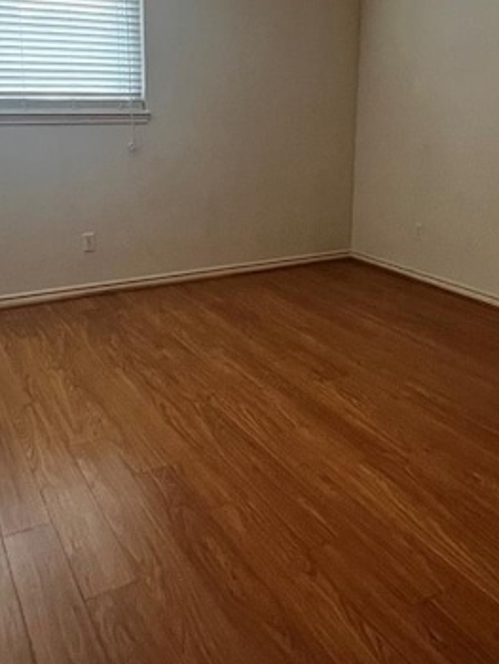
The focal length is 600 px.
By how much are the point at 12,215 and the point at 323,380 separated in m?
2.19

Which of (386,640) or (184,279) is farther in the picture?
(184,279)

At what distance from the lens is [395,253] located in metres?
4.59

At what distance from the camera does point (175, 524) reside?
2.04 metres

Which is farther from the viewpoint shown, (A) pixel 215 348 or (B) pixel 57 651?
(A) pixel 215 348

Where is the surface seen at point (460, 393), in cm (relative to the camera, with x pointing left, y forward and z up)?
(-96, 282, -23)

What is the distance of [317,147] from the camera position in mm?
4534

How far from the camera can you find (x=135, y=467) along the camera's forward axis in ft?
7.58

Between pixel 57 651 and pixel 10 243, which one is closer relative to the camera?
pixel 57 651

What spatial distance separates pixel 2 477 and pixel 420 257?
3.18 meters

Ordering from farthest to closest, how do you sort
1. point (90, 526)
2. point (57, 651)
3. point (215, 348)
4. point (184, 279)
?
point (184, 279), point (215, 348), point (90, 526), point (57, 651)

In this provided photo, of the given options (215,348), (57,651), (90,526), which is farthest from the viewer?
(215,348)

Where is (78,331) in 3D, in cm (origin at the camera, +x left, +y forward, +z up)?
(97, 347, 6)

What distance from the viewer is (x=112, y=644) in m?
1.66

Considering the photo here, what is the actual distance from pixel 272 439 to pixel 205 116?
251 cm

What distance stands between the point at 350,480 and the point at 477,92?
2720mm

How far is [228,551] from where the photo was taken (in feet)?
6.34

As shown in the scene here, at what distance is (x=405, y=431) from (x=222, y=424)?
2.42 feet

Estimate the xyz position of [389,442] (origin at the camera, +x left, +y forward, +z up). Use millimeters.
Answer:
(-549, 2461, -386)

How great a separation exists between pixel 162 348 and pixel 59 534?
137 cm

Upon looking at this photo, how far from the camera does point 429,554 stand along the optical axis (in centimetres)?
192

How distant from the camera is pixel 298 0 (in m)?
4.03

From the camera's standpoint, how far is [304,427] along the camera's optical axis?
2.56m
